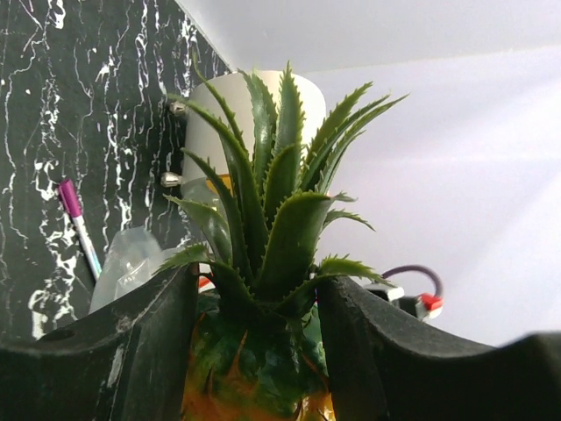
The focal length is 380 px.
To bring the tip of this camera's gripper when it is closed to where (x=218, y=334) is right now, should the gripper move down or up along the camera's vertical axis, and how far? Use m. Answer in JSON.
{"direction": "down", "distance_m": 0.021}

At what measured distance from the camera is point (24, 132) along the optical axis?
357mm

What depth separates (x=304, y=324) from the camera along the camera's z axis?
0.433 ft

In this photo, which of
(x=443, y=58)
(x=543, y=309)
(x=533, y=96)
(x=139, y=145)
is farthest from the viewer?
(x=443, y=58)

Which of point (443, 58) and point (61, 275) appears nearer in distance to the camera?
point (61, 275)

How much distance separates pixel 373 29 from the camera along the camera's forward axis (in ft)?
2.573

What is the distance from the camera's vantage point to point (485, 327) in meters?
0.768

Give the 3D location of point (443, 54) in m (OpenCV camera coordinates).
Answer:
(0.369, -0.352, 0.874)

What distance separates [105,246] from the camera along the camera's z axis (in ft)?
1.528

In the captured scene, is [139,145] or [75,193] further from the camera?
[139,145]

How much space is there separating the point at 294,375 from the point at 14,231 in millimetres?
344

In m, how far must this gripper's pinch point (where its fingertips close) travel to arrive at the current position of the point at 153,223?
0.464

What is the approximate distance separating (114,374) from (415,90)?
940 mm

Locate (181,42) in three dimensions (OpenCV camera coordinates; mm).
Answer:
(-180, -303, 674)

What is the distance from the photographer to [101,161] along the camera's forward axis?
0.464 meters

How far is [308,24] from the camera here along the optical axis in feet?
2.526

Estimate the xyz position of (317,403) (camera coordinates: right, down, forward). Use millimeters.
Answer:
(11, 60, 117)

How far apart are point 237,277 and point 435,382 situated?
8.2 centimetres

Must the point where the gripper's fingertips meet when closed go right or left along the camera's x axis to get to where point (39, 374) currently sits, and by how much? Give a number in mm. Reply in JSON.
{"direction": "left", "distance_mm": 20}

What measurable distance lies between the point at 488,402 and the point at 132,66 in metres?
0.593

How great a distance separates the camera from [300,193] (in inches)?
4.53

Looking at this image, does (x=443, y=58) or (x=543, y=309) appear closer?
(x=543, y=309)

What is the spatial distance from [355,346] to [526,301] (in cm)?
83.6

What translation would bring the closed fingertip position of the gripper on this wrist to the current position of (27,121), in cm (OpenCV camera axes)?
(-24.2, -10.9, 21.3)

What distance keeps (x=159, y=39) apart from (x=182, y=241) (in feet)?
1.113

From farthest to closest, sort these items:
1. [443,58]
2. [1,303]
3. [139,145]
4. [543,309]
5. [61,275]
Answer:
[443,58]
[543,309]
[139,145]
[61,275]
[1,303]

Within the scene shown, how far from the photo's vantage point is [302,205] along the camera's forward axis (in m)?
0.114
